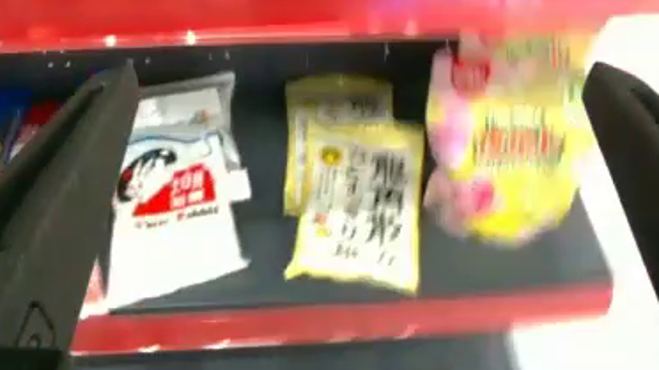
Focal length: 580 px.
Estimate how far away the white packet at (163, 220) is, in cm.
62.6
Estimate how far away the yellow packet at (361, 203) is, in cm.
61.6
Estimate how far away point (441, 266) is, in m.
0.603
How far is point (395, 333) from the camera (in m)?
0.599
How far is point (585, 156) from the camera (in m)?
0.545
